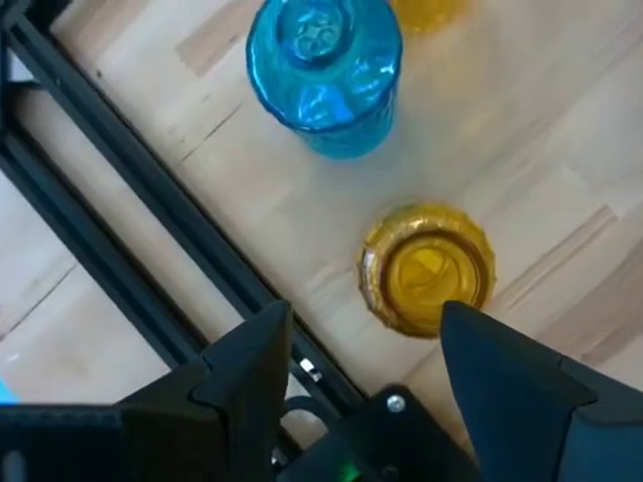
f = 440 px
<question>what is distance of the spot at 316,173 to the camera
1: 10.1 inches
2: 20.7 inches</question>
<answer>1</answer>
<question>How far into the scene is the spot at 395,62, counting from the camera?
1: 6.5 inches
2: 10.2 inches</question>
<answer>1</answer>
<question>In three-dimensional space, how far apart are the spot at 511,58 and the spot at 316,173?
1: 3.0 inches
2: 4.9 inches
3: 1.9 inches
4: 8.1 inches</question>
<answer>2</answer>
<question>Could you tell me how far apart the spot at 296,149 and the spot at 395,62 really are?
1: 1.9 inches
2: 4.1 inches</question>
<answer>2</answer>
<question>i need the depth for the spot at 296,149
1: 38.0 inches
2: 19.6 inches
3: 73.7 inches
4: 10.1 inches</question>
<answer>4</answer>
